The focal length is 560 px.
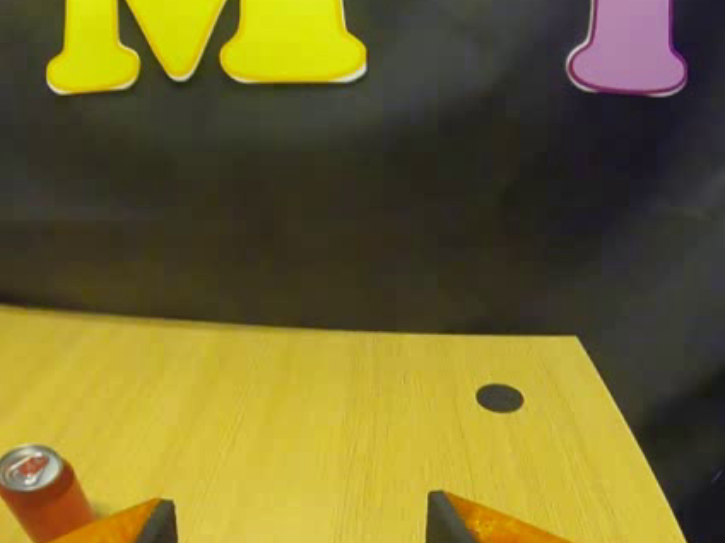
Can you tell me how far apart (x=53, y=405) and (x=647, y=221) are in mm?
717

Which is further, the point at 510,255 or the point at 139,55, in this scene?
the point at 510,255

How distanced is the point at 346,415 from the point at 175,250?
0.952ft

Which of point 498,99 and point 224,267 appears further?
point 224,267

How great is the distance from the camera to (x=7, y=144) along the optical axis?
0.52m

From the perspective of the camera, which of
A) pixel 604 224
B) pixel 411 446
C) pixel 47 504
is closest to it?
pixel 47 504

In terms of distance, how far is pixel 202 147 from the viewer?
1.757ft

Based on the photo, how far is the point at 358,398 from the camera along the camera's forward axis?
0.57m

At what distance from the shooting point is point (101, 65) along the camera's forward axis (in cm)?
48.3

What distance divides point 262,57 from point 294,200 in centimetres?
17.6

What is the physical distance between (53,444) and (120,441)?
68 millimetres

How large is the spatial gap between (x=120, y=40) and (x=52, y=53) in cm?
8.4

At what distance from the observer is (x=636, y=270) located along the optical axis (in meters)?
0.64

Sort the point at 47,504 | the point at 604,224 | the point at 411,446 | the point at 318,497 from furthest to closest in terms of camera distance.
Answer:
the point at 604,224
the point at 411,446
the point at 318,497
the point at 47,504

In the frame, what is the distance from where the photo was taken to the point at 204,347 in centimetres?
64.0

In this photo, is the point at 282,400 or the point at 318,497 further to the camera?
the point at 282,400

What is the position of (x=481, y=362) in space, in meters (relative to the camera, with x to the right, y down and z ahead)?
(0.147, 0.126, 0.649)

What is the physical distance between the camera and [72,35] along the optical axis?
0.46 m

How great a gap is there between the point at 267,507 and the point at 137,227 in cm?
38.0

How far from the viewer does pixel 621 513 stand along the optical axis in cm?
41.2

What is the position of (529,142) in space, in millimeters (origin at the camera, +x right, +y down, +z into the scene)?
(178, -153, 545)

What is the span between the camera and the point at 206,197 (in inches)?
22.44

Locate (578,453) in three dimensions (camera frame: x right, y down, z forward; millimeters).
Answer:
(221, 205, 493)
